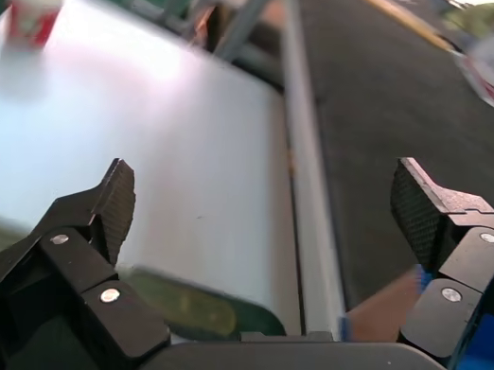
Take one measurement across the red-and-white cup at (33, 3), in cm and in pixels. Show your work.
Physical span ~ 7.6 cm
Edge pixels: (9, 5), (62, 2)
Span in pixels = sqrt((62 - 9)**2 + (5 - 2)**2) = 53 px
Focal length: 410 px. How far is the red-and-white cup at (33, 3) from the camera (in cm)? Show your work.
Distance = focal length * physical span / span in pixels = 410 * 7.6 / 53 = 58.8 cm
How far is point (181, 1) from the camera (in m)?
2.35
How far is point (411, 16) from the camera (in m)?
1.08
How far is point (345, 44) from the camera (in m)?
0.71
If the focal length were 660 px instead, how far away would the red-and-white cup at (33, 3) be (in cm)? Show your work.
Distance = focal length * physical span / span in pixels = 660 * 7.6 / 53 = 94.6 cm
